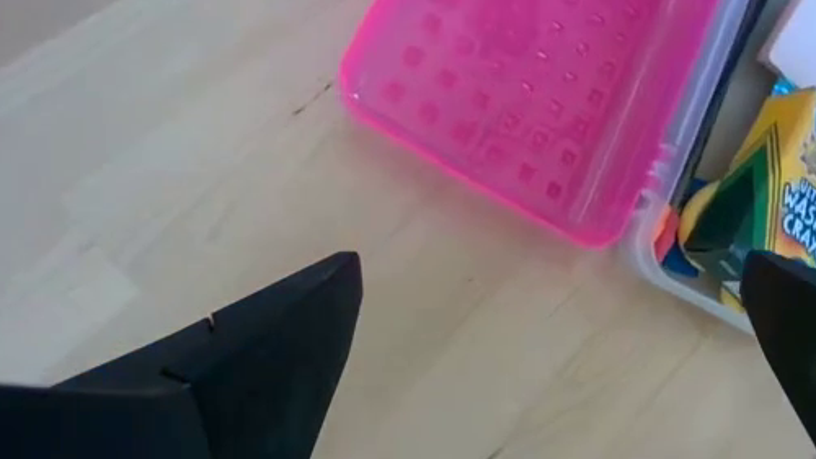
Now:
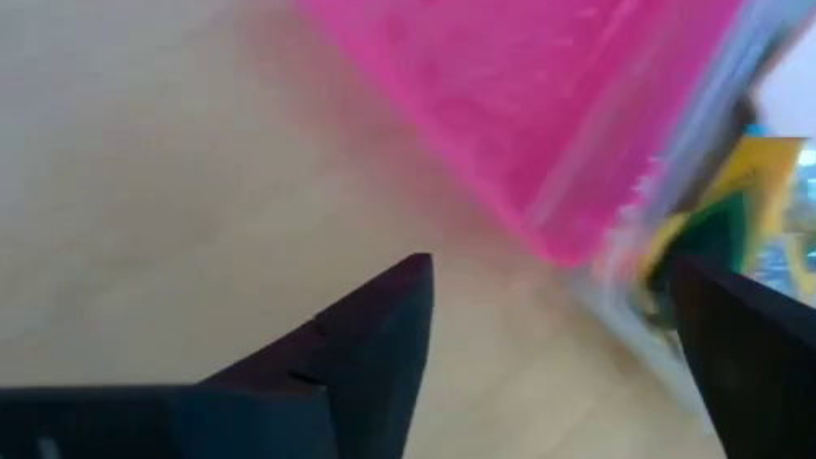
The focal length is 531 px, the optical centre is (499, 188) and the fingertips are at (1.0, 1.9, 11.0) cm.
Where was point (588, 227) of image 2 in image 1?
[618, 213]
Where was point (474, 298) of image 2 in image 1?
[544, 289]
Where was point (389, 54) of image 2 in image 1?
[427, 133]
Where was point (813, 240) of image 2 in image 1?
out of view
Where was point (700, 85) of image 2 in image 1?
[698, 68]
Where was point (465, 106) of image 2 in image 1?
[499, 150]
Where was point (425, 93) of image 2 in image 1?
[460, 152]
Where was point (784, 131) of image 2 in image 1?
[803, 83]
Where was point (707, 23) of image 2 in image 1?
[695, 15]
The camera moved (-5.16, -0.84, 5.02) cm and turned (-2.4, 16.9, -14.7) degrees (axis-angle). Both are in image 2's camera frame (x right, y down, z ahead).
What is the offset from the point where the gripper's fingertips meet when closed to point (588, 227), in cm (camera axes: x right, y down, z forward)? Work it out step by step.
Same point in image 1: (618, 213)
Lens distortion: small
With the camera's turn undone = (618, 213) rotated by (2.4, -16.9, 14.7) degrees = (454, 199)
Parallax in x = 454 − 588 = -134 px
Pixels from centre = 454 − 499 = -45 px
Depth = (focal length × move right − pixels from centre × move ahead) / parallax = (531 × (-5.16) − (-45) × 5.02) / (-134) = (-2739.96 − (-225.9)) / (-134) = -2514.06 / (-134) = 18.8 cm
Right of the camera = (x − centre x) × depth / focal length = (588 − 499) × 18.8 / 531 = 3.2 cm
Down from the camera = (y − centre y) × depth / focal length = (227 − 188) × 18.8 / 531 = 1.4 cm
From the fingertips = (right, down, depth) − fingertips = (3.2, 1.4, 18.8) − (1.0, 1.9, 11.0) = (2.2, -0.5, 7.8) cm
If I closed now, would that point be between the fingertips? no
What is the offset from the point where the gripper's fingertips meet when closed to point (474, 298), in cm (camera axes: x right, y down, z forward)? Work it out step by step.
Same point in image 1: (544, 289)
Lens distortion: small
With the camera's turn undone = (544, 289) rotated by (2.4, -16.9, 14.7) degrees = (362, 256)
Parallax in x = 362 − 474 = -112 px
Pixels from centre = 362 − 499 = -137 px
Depth = (focal length × move right − pixels from centre × move ahead) / parallax = (531 × (-5.16) − (-137) × 5.02) / (-112) = (-2739.96 − (-687.74)) / (-112) = -2052.22 / (-112) = 18.3 cm
Right of the camera = (x − centre x) × depth / focal length = (474 − 499) × 18.3 / 531 = -0.9 cm
Down from the camera = (y − centre y) × depth / focal length = (298 − 188) × 18.3 / 531 = 3.8 cm
From the fingertips = (right, down, depth) − fingertips = (-0.9, 3.8, 18.3) − (1.0, 1.9, 11.0) = (-1.9, 1.9, 7.3) cm
If I closed now, would that point be between the fingertips? no
